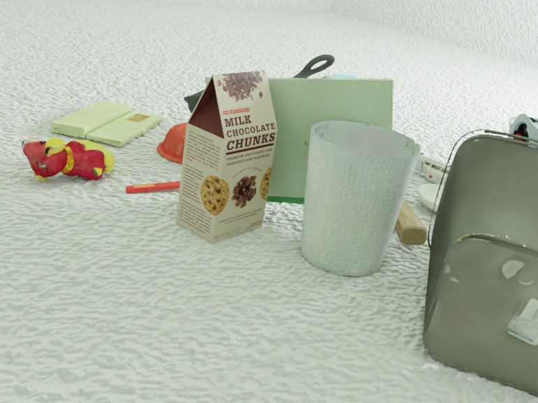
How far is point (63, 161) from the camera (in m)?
0.89
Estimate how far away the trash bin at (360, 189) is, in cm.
79.5
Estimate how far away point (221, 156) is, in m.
0.79
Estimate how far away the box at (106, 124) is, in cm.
116.1
